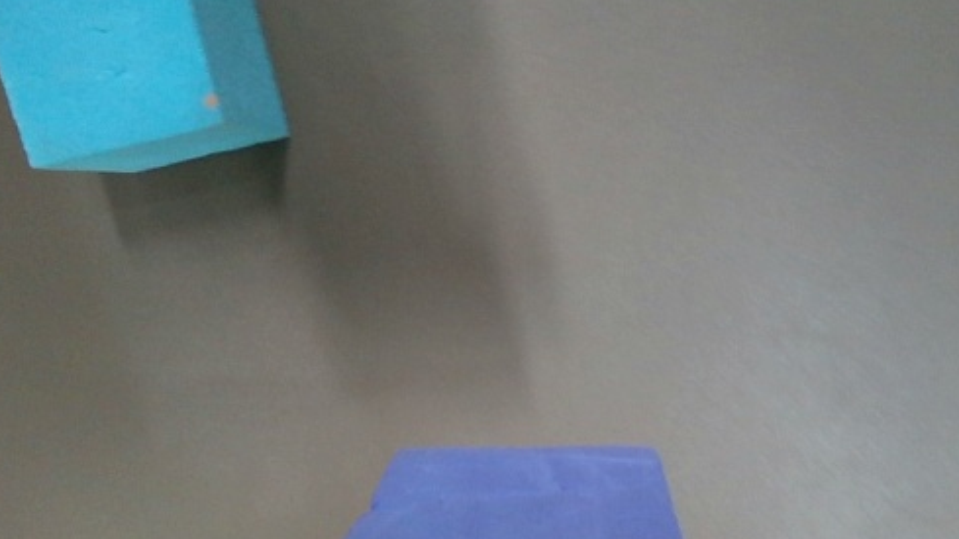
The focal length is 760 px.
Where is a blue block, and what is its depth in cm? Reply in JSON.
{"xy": [126, 38], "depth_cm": 22.0}
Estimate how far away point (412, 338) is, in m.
0.295
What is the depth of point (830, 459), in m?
0.300
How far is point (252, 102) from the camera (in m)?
0.250
